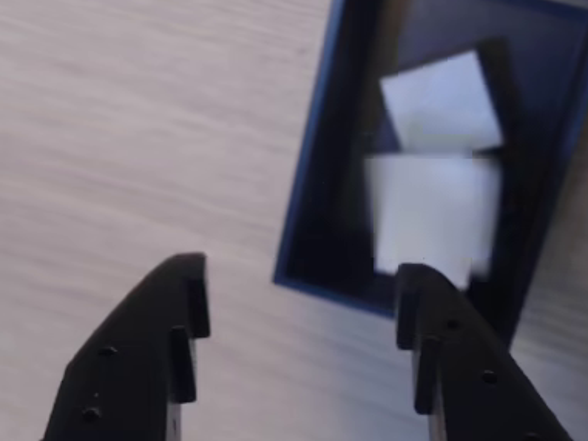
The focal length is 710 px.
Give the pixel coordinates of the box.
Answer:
(324, 158)

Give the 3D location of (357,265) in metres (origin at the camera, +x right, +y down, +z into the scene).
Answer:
(0.017, 0.012, 0.188)

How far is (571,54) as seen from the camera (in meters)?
0.16

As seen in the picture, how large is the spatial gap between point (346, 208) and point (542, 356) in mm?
69

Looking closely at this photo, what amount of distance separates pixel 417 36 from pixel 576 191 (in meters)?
0.06

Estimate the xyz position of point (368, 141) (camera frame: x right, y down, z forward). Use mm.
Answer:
(19, -21, 182)

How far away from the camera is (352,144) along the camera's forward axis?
183 millimetres

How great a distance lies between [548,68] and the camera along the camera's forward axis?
0.541 ft

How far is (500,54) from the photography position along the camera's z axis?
0.17 metres

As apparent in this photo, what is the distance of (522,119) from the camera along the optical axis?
6.66 inches

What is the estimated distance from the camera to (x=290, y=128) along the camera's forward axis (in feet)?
0.62

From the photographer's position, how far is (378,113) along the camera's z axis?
17.9cm

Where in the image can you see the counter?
(16, 63)

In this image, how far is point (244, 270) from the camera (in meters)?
0.20
